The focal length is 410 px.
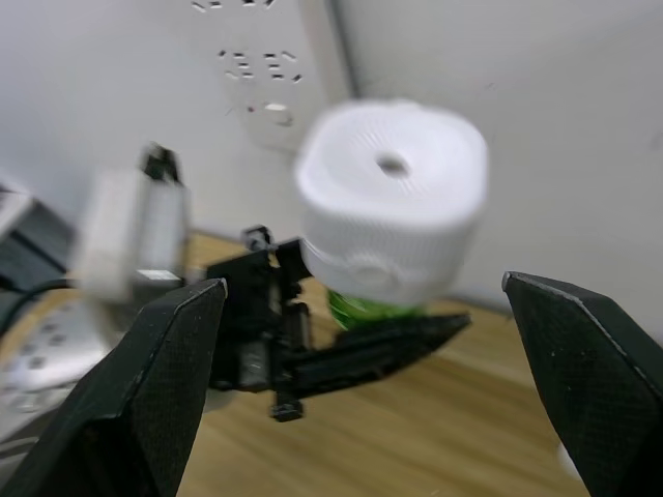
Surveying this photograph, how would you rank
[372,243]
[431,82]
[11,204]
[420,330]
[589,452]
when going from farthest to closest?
[11,204]
[431,82]
[420,330]
[372,243]
[589,452]

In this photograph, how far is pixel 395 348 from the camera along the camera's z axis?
0.144 metres

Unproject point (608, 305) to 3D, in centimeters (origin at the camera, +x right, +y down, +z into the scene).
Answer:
(5.1, 1.0, 7.4)

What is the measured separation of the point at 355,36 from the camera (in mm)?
236

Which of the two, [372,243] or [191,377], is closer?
[191,377]

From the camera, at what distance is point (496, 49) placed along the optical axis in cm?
20.5

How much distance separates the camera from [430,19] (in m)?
0.210

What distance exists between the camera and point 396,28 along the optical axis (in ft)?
0.727

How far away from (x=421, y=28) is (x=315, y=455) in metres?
0.307

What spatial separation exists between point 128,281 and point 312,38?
6.53 inches

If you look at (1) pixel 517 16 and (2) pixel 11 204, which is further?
(2) pixel 11 204

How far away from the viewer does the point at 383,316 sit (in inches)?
5.99

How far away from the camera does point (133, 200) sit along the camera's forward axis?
0.131 metres

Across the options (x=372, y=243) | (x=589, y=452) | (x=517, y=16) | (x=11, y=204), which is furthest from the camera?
(x=11, y=204)

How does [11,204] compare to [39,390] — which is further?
[11,204]

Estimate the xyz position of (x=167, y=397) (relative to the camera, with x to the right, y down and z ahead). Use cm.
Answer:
(-2.8, 2.5, 6.9)

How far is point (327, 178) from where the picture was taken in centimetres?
11.2

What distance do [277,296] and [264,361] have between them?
0.104 feet

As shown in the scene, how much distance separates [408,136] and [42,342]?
0.584 ft

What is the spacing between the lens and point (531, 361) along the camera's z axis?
0.091m

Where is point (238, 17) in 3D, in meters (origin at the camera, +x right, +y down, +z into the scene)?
(-0.054, -0.135, 0.231)

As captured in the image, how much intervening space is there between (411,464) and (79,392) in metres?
0.283
